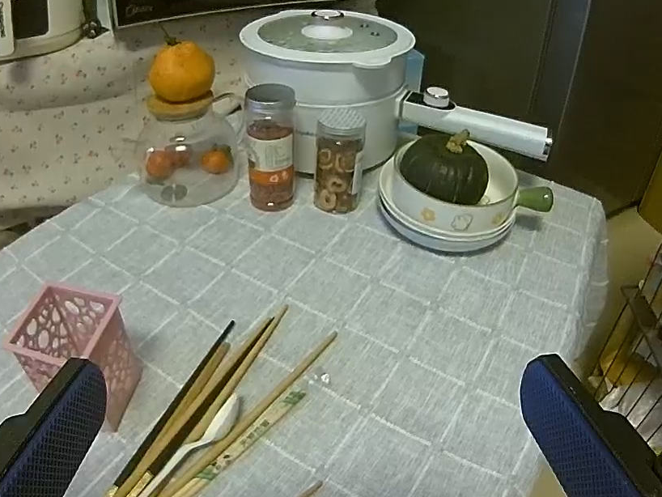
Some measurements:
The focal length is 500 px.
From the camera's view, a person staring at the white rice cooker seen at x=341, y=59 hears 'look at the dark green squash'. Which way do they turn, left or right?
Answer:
right
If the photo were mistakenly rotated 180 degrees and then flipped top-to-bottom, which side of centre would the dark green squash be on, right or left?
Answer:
left
